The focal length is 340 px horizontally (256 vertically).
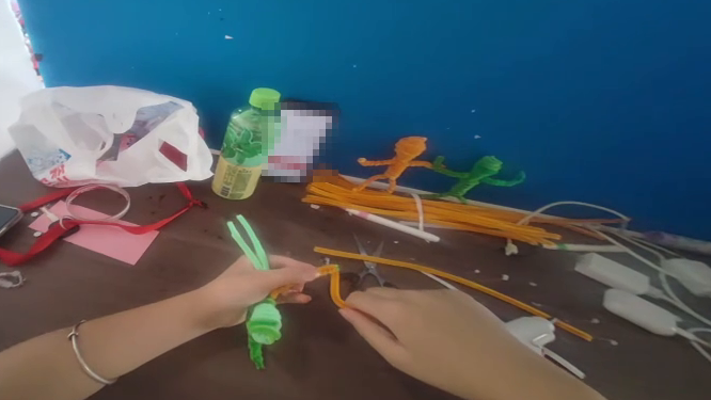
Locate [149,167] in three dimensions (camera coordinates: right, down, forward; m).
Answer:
(-0.234, -0.047, 0.362)

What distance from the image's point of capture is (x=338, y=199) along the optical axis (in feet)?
1.773

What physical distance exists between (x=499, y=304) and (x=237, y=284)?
31.7 cm

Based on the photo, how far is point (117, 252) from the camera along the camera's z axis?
33.6 cm

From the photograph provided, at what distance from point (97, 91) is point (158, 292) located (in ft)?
1.009

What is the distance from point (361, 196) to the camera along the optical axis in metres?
0.557

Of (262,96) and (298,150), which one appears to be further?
(298,150)

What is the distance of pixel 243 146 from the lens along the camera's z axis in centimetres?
37.2

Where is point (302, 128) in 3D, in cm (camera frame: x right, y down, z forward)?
(-6.6, -13.5, 49.9)

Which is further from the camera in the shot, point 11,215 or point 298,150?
point 298,150

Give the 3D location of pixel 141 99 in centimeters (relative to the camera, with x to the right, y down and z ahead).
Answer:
(-22.0, -14.6, 31.5)

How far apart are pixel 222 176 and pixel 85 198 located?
0.190 metres

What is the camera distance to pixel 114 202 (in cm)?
37.8

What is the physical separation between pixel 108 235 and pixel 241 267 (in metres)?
0.172

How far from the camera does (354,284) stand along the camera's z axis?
446mm

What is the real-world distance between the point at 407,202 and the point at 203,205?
0.297 m

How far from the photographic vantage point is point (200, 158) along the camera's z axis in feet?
1.057

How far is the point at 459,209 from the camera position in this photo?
24.12 inches

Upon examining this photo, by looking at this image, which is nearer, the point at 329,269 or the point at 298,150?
the point at 329,269

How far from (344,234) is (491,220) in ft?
0.728

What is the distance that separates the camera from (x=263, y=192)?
0.499 metres
